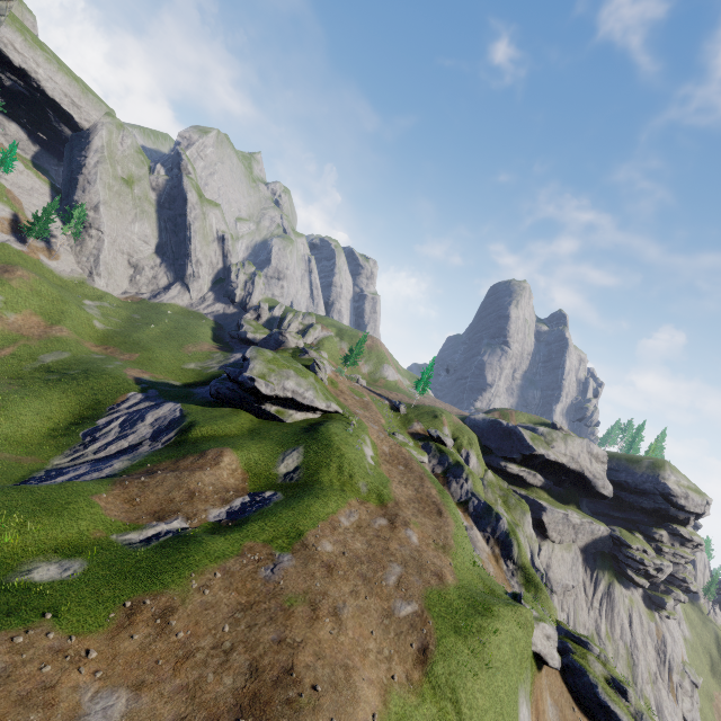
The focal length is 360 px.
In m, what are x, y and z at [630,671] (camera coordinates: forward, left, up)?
(57.44, -42.99, -49.63)

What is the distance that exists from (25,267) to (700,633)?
143m

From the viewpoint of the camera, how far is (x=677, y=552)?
6594 cm

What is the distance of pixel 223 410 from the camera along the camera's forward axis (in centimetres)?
4106

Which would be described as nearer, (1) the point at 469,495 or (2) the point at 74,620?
(2) the point at 74,620

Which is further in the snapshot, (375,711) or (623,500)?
(623,500)

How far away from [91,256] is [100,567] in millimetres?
74420

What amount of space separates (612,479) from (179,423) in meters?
76.4

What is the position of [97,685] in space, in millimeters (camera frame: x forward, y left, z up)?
(13094, 9554, -11805)

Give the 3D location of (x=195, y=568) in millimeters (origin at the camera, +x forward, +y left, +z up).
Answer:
(19156, 8770, -11045)

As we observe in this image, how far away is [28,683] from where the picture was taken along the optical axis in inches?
481

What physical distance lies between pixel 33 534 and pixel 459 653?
78.4ft

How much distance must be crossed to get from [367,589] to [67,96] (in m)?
107

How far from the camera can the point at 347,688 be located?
15711mm

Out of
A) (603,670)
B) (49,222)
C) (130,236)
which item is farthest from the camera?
(130,236)

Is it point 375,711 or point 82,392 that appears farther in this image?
point 82,392

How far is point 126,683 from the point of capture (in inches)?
532

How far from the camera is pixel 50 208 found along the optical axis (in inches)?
2458

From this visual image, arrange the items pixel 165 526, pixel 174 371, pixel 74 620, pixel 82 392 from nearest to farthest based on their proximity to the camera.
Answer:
pixel 74 620 → pixel 165 526 → pixel 82 392 → pixel 174 371

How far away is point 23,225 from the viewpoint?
64875 mm

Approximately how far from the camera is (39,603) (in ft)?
50.0

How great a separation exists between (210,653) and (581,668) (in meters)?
31.7

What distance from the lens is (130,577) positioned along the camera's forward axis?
58.6 feet
